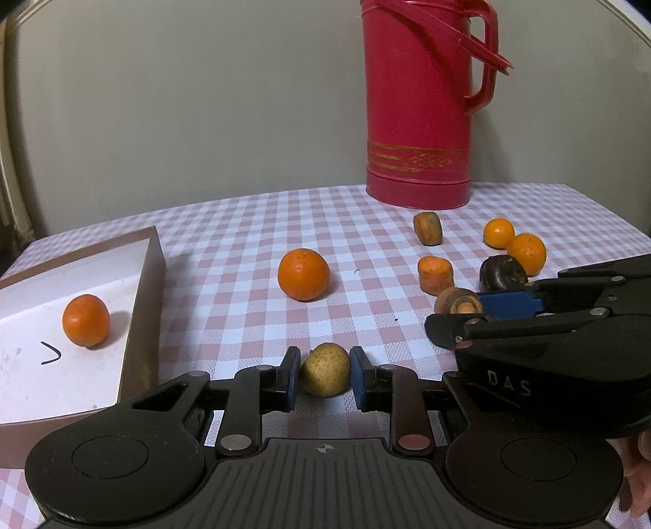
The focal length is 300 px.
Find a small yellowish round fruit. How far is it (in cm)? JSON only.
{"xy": [326, 369], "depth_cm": 13.7}
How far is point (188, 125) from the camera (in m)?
0.416
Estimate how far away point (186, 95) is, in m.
0.388
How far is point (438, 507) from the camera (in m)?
0.040
